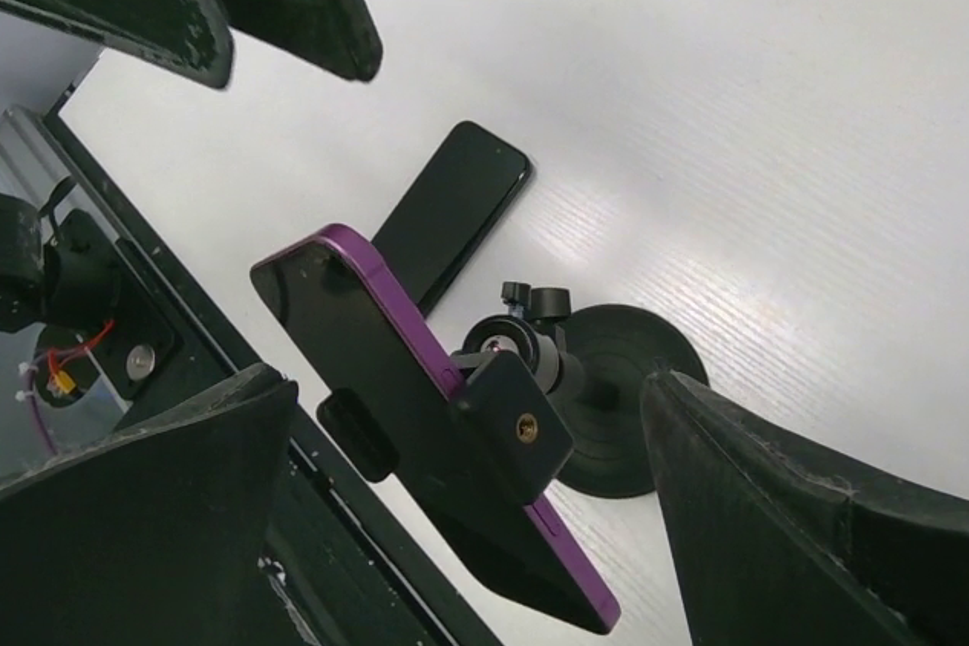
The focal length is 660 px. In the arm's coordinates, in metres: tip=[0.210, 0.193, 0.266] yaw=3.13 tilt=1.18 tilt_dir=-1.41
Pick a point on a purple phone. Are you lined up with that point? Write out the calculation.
Purple phone: pixel (326, 287)
Spot straight below the gripper: (494, 383)
Offset right in the image ≈ -0.042 m
Offset up in the image ≈ 0.026 m
Image right, in the arm's axes = (cos(yaw), sin(yaw)) = (cos(3.13), sin(3.13)) = (-1.000, 0.012)
Image up, in the arm's axes = (-sin(yaw), cos(yaw)) = (-0.012, -1.000)
Move = offset right × image right + offset up × image up = -0.042 × (-1.000, 0.012) + 0.026 × (-0.012, -1.000) = (0.042, -0.027) m
Target = tip + move = (0.210, 0.193) + (0.042, -0.027) = (0.252, 0.166) m
Distance to move = √(0.042² + (-0.027)²) = 0.050 m
Lined up (within 0.02 m)? 0.050 ≥ 0.02, so no
